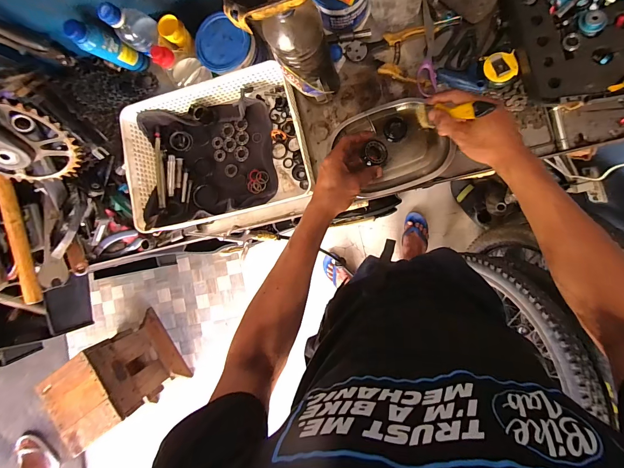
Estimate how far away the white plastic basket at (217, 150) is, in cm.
59.5
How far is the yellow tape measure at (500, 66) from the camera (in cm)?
54.9
